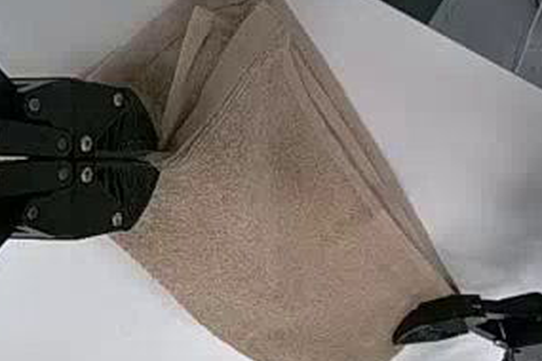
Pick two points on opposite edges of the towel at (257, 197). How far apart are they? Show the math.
Real size ≈ 18.2 cm
Edges: (148, 269), (363, 129)
Size in pixels = √((363 − 148)² + (269 − 129)²) = 257 px
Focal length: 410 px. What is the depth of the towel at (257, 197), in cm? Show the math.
Depth = focal length × real size / size in pixels = 410 × 18.2 / 257 = 29.0 cm
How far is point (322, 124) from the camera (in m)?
0.282
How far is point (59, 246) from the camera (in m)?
0.286
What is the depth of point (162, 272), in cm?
29.3
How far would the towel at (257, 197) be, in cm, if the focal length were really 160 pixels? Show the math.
Depth = focal length × real size / size in pixels = 160 × 18.2 / 257 = 11.3 cm
